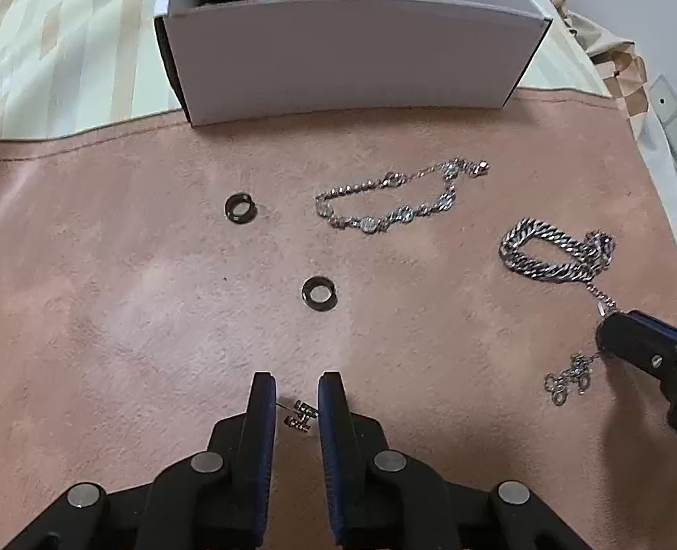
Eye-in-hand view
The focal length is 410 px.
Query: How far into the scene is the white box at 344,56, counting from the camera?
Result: 16.2 centimeters
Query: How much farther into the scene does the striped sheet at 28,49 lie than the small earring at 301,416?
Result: 5.2 centimeters
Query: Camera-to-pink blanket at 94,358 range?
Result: 14.1 centimeters
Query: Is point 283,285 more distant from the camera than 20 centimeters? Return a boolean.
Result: false
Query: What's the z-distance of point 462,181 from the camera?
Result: 19.1 centimeters
